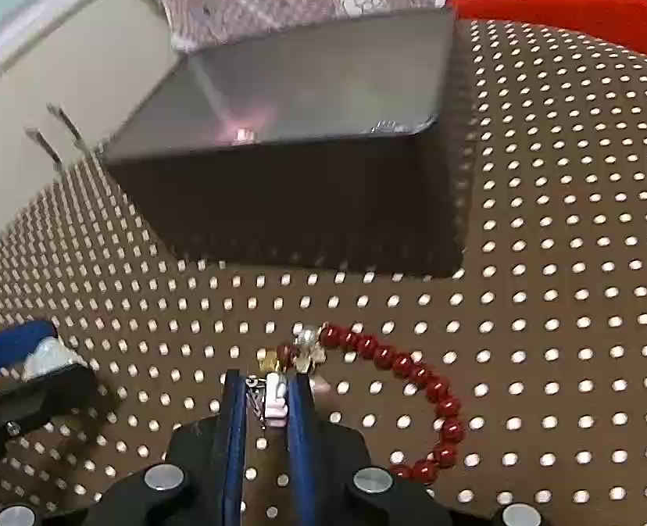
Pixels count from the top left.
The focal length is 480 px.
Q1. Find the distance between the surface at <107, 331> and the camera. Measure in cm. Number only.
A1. 21.5

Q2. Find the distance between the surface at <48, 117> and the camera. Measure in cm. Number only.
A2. 76.3

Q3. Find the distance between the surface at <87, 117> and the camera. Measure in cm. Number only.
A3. 84.7

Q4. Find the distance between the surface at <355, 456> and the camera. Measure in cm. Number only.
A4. 8.6

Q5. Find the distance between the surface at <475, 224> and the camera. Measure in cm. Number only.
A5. 19.2

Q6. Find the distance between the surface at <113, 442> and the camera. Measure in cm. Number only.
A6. 17.3

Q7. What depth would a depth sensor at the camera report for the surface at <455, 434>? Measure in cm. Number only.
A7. 14.0

